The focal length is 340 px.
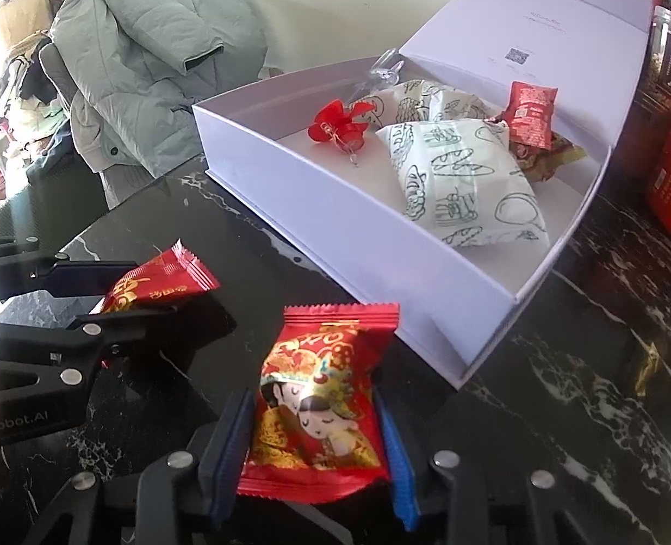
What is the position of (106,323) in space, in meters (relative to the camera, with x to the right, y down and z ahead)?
(-0.090, 0.018, 0.108)

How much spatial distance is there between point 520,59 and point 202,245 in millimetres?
311

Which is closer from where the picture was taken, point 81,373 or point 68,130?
point 81,373

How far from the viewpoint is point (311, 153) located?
24.5 cm

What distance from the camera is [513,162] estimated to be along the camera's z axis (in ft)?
0.482

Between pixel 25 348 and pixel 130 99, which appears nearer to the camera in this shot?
pixel 25 348

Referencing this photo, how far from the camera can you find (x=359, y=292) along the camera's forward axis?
156 mm

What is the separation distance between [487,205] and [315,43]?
704mm

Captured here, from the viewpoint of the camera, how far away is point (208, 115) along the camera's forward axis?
179mm

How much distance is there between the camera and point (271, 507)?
9.8 cm

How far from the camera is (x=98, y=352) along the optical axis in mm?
94

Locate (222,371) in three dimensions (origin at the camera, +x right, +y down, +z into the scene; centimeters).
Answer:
(-4.9, 4.3, 13.5)

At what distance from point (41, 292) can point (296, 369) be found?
0.202m

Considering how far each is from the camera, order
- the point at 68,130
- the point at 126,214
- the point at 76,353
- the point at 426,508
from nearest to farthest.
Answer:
the point at 426,508 → the point at 76,353 → the point at 126,214 → the point at 68,130

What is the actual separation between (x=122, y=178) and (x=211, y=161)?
54.6 centimetres

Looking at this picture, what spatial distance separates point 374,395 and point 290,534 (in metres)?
0.061

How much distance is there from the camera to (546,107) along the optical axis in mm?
181

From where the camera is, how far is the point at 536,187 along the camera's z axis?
221 mm

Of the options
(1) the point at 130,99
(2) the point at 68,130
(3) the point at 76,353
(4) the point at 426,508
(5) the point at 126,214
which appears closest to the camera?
(4) the point at 426,508

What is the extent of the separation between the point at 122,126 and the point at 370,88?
506mm

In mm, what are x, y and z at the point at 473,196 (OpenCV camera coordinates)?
(64, -36, 142)

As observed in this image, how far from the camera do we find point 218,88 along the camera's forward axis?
677 millimetres

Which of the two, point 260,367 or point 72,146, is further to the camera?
point 72,146
